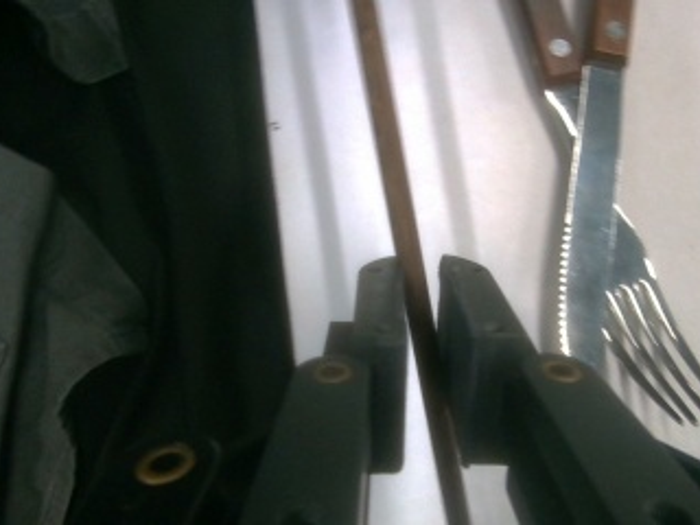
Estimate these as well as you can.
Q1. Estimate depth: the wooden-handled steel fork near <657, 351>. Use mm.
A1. 140 mm

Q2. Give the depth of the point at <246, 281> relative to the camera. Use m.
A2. 0.191 m

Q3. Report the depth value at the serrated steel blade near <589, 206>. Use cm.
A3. 14.2 cm

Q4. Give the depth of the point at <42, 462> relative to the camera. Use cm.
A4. 18.8 cm

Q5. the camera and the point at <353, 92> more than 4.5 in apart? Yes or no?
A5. yes

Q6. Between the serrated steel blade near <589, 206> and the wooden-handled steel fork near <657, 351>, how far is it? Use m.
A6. 0.049 m

